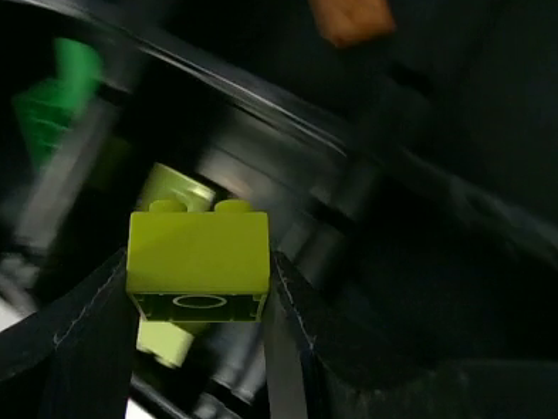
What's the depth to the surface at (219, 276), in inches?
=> Around 4.8 in
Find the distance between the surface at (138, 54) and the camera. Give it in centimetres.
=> Around 24.7 cm
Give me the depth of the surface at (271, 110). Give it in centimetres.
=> Around 22.7 cm
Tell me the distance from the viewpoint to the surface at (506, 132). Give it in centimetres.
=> Around 28.4 cm
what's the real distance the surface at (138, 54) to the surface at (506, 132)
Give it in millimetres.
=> Around 181 mm
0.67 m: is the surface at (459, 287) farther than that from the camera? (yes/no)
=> No
